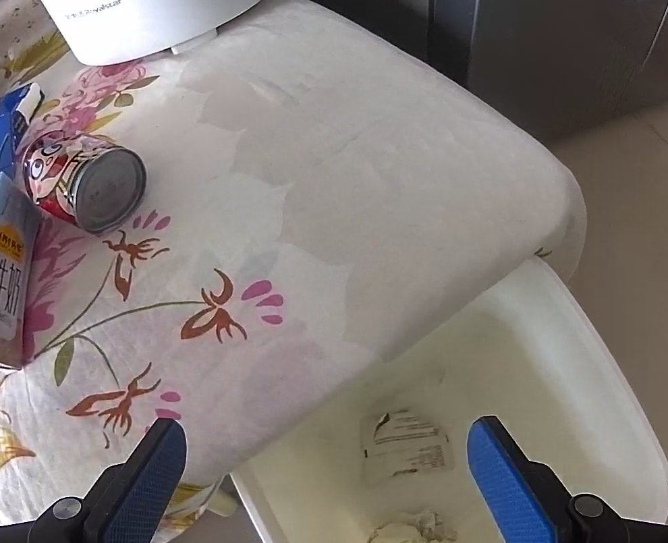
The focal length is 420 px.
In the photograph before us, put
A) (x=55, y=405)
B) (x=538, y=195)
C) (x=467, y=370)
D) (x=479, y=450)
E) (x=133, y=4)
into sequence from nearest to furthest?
1. (x=479, y=450)
2. (x=55, y=405)
3. (x=538, y=195)
4. (x=133, y=4)
5. (x=467, y=370)

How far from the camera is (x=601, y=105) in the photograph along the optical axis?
532 mm

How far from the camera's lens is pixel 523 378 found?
11.88 inches

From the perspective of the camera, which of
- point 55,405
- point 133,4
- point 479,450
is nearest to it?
point 479,450

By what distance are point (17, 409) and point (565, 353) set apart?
0.33 metres

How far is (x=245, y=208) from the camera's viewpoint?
0.706 feet

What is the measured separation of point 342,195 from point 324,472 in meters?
0.31

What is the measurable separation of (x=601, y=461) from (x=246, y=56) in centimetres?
40.0

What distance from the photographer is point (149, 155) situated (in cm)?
24.8

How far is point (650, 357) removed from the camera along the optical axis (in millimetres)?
441

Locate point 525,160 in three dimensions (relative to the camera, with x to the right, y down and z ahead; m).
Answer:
(0.110, -0.066, 0.215)

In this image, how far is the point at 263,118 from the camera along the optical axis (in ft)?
0.82

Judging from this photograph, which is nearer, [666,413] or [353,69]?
[353,69]

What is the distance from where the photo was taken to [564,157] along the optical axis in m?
0.59

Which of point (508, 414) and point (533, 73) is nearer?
point (508, 414)

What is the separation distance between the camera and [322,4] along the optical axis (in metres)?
0.58

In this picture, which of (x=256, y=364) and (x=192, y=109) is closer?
(x=256, y=364)

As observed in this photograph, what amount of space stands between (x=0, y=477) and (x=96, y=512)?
17.4cm

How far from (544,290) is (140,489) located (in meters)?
0.24

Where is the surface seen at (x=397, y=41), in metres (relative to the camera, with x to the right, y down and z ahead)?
(0.079, -0.290, 0.460)

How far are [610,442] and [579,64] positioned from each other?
1.509ft

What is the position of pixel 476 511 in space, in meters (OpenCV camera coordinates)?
(0.158, 0.259, 0.380)

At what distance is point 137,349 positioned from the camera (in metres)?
0.18
